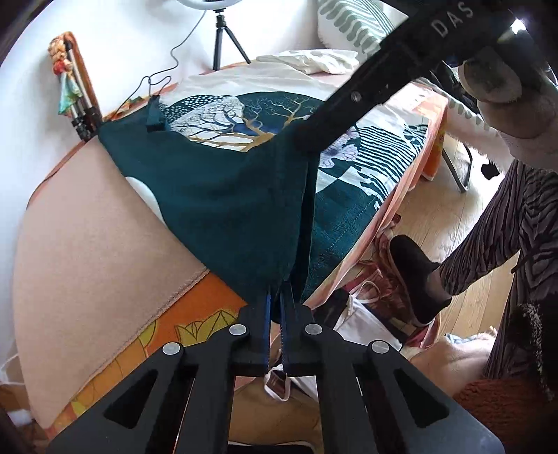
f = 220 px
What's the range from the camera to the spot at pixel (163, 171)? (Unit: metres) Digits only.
0.199
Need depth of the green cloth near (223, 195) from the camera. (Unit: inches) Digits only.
6.4
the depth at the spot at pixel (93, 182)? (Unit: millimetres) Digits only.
226
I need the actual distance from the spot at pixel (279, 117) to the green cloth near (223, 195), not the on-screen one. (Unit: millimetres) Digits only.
158
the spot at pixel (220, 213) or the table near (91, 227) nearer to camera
spot at pixel (220, 213)
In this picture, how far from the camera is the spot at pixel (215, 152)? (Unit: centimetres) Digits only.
20.6
